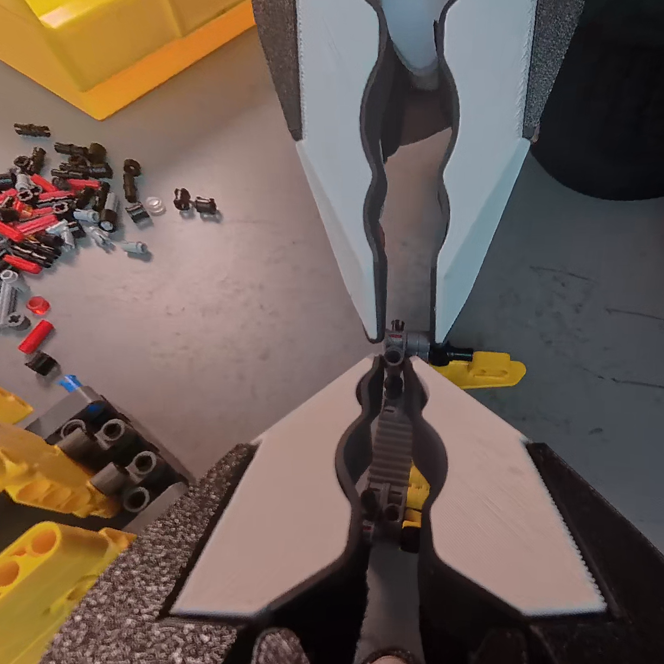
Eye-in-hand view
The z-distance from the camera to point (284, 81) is 15cm.
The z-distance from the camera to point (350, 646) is 13cm.
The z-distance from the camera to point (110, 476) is 13cm.
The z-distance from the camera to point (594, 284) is 20cm.
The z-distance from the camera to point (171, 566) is 7cm.
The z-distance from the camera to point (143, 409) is 19cm.
